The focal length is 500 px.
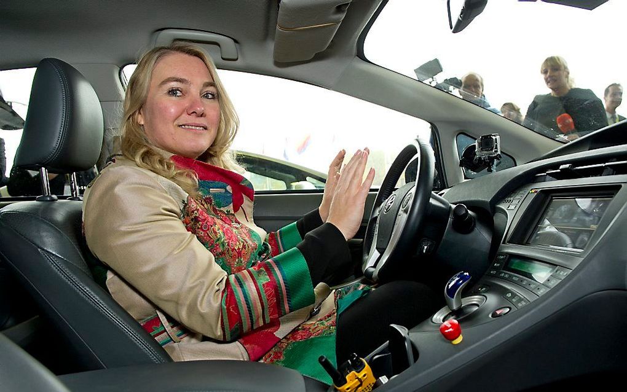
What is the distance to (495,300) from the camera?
104cm

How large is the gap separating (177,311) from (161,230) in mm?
170

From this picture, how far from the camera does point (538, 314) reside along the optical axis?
3.06 ft

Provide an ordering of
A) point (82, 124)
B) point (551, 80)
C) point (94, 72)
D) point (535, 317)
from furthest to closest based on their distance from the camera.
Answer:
point (94, 72)
point (551, 80)
point (82, 124)
point (535, 317)

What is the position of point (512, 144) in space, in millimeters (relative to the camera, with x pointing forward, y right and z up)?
(2014, 796, 207)

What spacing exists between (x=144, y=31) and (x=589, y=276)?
5.89 feet

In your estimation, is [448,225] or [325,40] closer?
[448,225]

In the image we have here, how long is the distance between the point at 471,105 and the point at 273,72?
863mm

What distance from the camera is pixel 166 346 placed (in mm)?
1158

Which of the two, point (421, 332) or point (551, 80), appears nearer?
point (421, 332)

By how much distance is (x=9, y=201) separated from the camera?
2340 millimetres

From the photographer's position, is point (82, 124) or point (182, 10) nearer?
point (82, 124)

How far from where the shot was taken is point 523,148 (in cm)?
199

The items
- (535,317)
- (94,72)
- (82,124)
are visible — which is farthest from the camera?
(94,72)

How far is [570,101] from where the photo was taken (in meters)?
1.83

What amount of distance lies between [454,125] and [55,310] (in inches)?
66.1

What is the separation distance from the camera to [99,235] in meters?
1.08

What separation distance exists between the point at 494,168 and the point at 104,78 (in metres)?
1.66

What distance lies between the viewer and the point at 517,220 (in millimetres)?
1247

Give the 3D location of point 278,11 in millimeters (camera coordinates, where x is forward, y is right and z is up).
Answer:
(1744, -120, 636)

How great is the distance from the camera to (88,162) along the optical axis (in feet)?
4.66

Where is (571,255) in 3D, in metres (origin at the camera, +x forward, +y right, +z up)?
(0.97, 0.50, -0.11)

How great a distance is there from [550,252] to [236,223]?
840 mm
